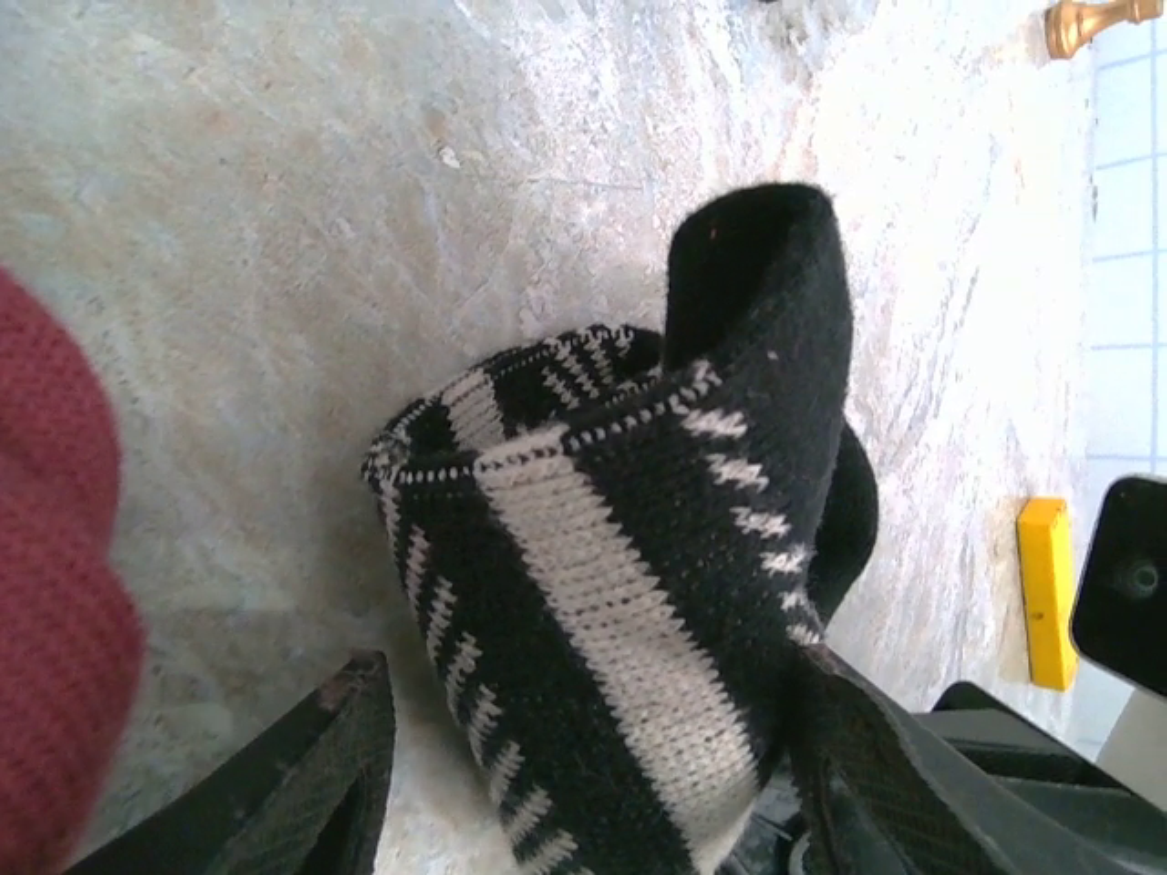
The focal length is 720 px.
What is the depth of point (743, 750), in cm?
8.8
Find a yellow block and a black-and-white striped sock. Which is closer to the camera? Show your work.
Yellow block: at (1043, 587), depth ≈ 33.7 cm
Black-and-white striped sock: at (620, 529), depth ≈ 6.9 cm
Comparison: 6.9 < 33.7
Closer to the camera: black-and-white striped sock
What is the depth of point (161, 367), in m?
0.084
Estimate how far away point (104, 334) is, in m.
0.080
